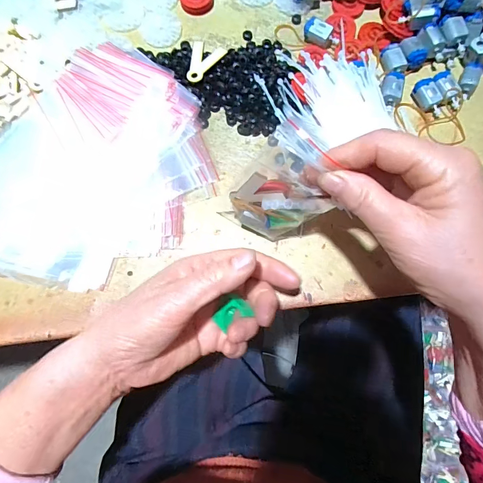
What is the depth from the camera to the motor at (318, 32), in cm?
33.3
